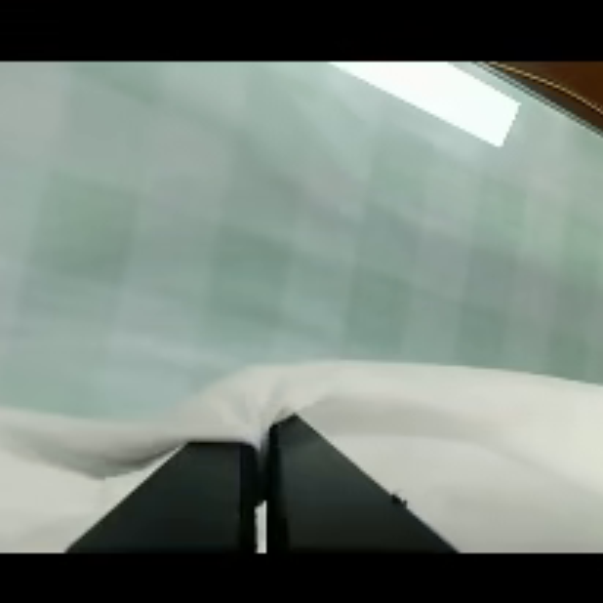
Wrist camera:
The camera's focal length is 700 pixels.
range to the spot at pixel <200, 259>: 31.4 cm
camera range to the spot at pixel <19, 209>: 27.0 cm
shallower of the spot at pixel <168, 162> and the spot at pixel <504, 136>: The spot at pixel <168, 162>
